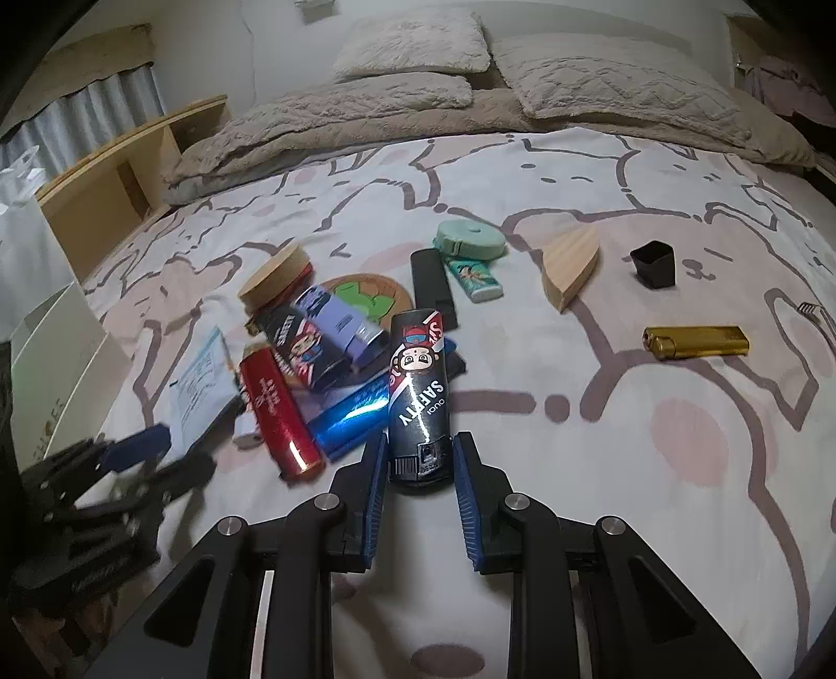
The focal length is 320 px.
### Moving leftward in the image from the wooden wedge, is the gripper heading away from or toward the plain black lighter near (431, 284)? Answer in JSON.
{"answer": "toward"}

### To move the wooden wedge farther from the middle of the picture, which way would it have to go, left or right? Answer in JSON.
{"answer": "right"}

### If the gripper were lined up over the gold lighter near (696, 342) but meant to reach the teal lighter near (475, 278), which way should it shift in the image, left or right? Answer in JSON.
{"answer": "left"}

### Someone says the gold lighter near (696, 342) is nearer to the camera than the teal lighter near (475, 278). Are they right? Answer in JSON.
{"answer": "yes"}

